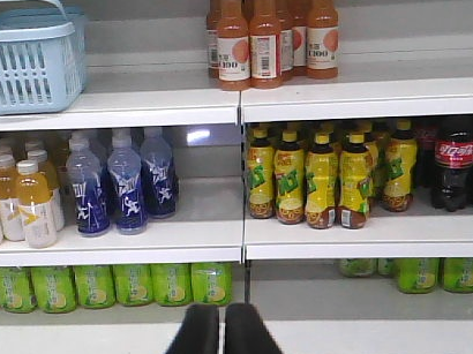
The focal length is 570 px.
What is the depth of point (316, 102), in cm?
105.2
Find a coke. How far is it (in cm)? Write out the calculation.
Location: (455, 140)
Opposite edges: (435, 161), (470, 164)
Size in the image = √((470 - 435)² + (164 - 161)²) = 35 px
Real size ≈ 7.2 cm
Distance from the camera = focal length × real size / size in the image = 570 × 7.2 / 35 = 117.3 cm
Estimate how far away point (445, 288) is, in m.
1.421
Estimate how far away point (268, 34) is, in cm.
111.6
